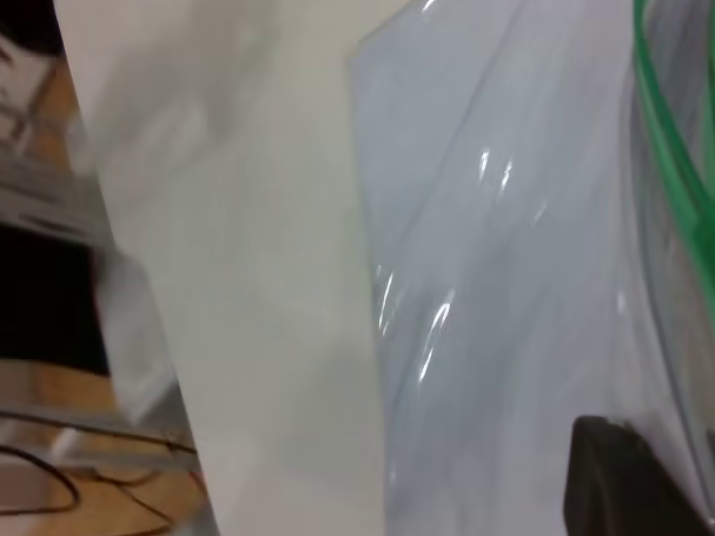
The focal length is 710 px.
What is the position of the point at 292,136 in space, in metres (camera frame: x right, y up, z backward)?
(-0.032, 0.065, -0.350)

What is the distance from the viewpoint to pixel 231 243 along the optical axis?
37.2 cm

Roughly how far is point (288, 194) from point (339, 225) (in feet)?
0.139

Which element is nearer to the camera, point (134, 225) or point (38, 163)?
point (134, 225)

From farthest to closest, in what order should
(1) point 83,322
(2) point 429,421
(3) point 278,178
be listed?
1. (1) point 83,322
2. (3) point 278,178
3. (2) point 429,421

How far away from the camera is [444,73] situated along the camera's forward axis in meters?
0.293

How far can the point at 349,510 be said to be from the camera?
275 millimetres

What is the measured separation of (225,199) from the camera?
385 mm

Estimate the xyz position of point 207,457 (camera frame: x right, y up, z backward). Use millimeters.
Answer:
(-73, -93, -351)

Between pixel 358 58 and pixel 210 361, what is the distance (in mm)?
168

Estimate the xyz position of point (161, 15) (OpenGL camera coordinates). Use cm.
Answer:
(-13.4, 17.3, -49.5)

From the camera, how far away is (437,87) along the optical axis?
294 mm

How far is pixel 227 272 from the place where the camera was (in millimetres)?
370

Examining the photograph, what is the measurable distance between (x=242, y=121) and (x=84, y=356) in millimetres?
896

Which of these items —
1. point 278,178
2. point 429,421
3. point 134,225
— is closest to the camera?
point 429,421

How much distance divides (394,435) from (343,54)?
176 mm

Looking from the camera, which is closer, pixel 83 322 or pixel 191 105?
pixel 191 105

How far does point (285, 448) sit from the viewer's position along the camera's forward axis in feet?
1.009

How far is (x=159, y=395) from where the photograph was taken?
3.395 feet

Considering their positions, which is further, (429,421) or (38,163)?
(38,163)

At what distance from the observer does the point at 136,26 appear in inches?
20.57

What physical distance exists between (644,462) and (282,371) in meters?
0.230

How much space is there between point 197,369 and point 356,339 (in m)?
0.121
